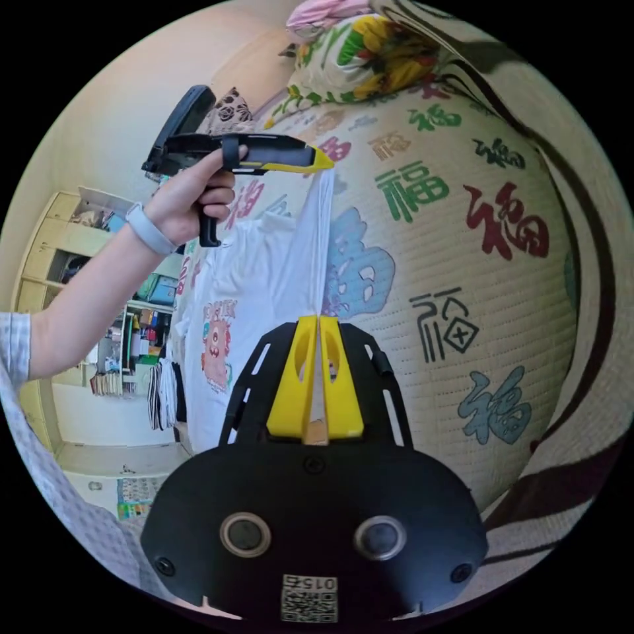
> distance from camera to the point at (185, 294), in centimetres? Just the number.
79.7
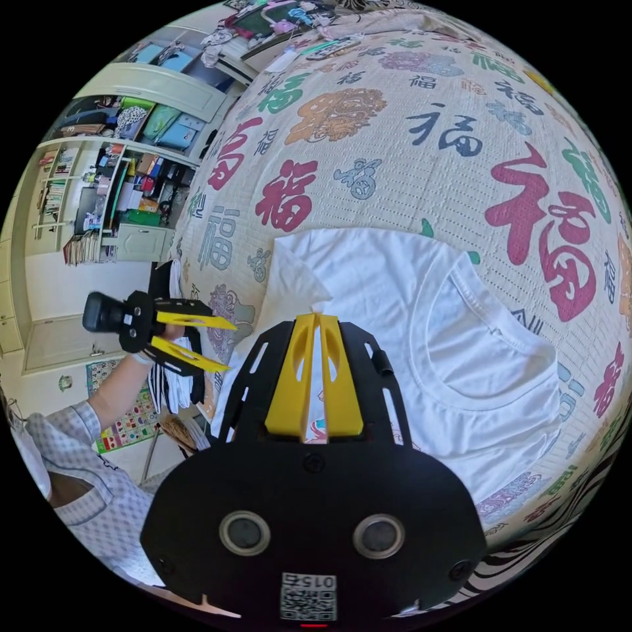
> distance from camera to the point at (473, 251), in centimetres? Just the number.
15.4
